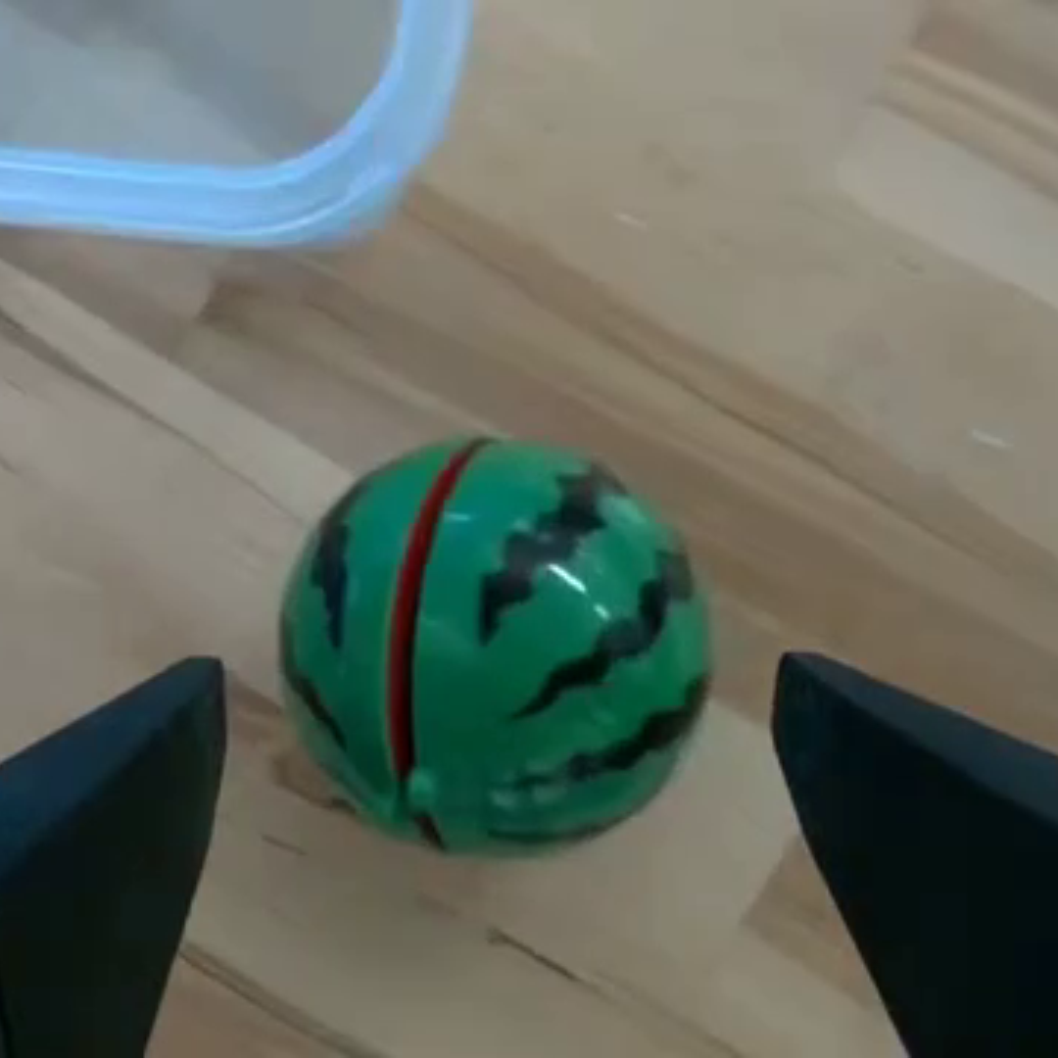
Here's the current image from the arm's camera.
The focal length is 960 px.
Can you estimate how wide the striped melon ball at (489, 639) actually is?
approximately 5.9 centimeters
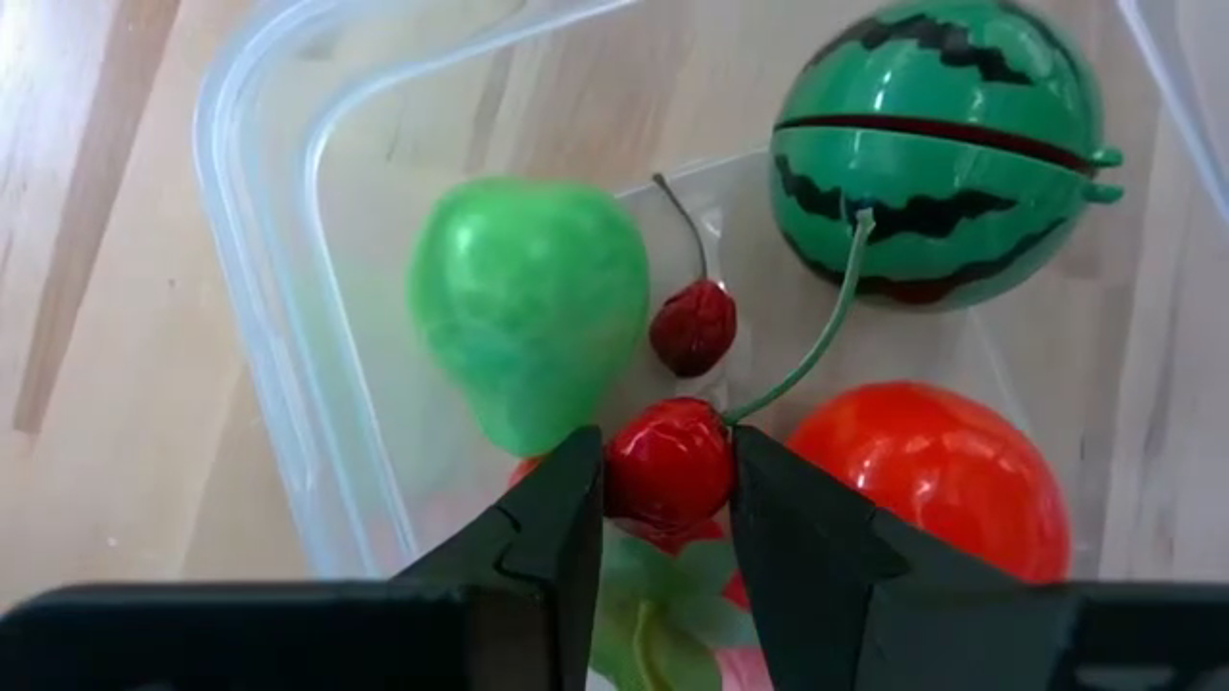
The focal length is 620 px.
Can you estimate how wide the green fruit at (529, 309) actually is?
approximately 4.6 centimeters
